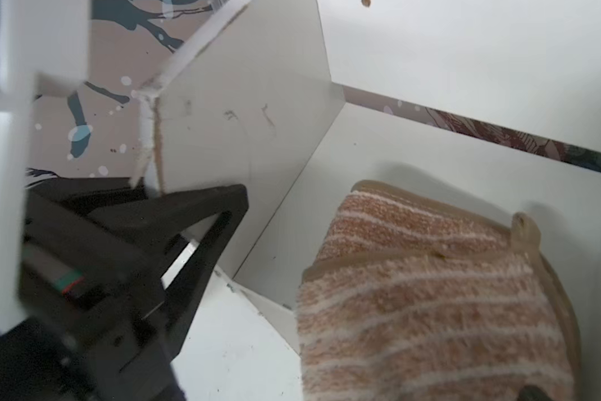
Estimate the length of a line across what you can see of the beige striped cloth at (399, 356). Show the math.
True size ≈ 11.1 cm
Edge pixels: (299, 335), (575, 395)
Size in the image = sqrt((575 - 299)^2 + (395 - 335)^2) = 282 px
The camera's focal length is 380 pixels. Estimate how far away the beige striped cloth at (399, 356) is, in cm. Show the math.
Distance from the camera = focal length * true size / size in the image = 380 * 11.1 / 282 = 15.0 cm
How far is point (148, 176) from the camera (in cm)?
15.8
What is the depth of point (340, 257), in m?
0.181
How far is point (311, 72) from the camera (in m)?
0.231
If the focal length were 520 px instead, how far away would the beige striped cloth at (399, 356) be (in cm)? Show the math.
Distance from the camera = focal length * true size / size in the image = 520 * 11.1 / 282 = 20.5 cm
